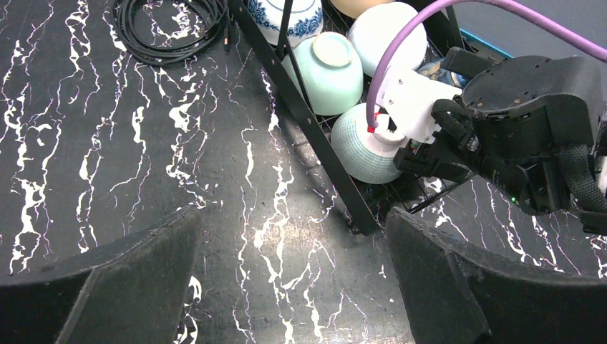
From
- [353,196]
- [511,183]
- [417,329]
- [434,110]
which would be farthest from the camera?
[353,196]

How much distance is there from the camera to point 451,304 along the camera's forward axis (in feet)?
0.286

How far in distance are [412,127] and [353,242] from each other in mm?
168

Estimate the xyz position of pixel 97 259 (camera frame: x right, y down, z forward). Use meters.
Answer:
(-0.054, 0.023, 0.082)

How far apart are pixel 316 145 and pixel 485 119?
0.203m

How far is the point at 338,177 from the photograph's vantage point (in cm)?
35.9

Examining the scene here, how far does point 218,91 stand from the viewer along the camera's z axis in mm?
434

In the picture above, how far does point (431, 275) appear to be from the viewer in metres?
0.100

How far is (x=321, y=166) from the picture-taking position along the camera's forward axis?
42.2 cm

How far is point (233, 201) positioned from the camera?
15.21 inches

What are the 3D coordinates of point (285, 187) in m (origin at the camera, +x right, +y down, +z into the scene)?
(-0.015, 0.016, 0.404)

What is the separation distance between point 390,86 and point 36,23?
0.483 metres

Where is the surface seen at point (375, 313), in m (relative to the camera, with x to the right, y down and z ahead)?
(0.093, 0.166, 0.369)

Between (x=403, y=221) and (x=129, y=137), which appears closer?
(x=403, y=221)

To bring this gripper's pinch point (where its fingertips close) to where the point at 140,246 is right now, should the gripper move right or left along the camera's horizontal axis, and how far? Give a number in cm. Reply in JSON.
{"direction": "left", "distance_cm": 4.5}

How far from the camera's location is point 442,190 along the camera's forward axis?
430 mm

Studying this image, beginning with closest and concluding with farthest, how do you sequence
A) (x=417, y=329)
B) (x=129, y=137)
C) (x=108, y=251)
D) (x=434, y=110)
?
(x=108, y=251), (x=417, y=329), (x=434, y=110), (x=129, y=137)

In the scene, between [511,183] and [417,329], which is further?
[511,183]

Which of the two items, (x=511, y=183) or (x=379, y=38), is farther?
(x=379, y=38)

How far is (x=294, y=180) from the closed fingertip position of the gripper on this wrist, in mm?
260

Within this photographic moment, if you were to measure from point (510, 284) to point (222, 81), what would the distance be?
436 millimetres

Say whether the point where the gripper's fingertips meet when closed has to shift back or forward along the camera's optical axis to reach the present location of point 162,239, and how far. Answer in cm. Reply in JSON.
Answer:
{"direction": "back", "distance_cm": 4.4}

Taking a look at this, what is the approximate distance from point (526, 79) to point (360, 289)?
0.277 m

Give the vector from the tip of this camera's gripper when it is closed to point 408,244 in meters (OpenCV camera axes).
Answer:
(0.045, 0.009, -0.030)

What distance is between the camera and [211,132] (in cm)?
41.2

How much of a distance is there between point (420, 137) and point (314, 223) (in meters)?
0.165

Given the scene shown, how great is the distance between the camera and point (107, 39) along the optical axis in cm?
43.3
